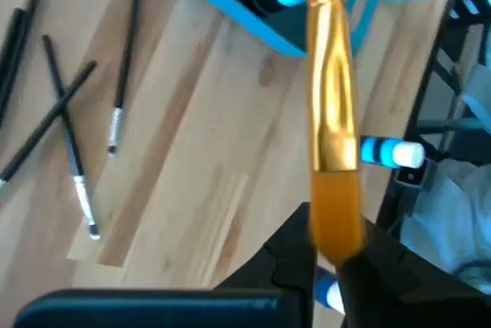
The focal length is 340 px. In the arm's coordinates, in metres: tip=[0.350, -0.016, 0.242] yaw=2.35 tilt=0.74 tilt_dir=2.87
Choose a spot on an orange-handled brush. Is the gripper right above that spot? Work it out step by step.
Orange-handled brush: pixel (331, 98)
Spot straight below the gripper: (138, 186)
Error right in the picture ≈ -0.024 m, after correcting for the viewing angle (in raw pixels, the point is right of the landing spot)
Error up in the picture ≈ 0.032 m
Picture right, in the arm's axes = (cos(yaw), sin(yaw)) = (cos(2.35), sin(2.35)) = (-0.703, 0.711)
Picture up, in the arm's axes = (-sin(yaw), cos(yaw)) = (-0.711, -0.703)
Move = error right · picture right + error up · picture up = -0.024 · (-0.703, 0.711) + 0.032 · (-0.711, -0.703) = (-0.006, -0.040) m
Target = tip + move = (0.350, -0.016) + (-0.006, -0.040) = (0.344, -0.056) m
Distance to move = √((-0.006)² + (-0.040)²) = 0.040 m
Lined up (within 0.02 m)? 0.040 ≥ 0.02, so no
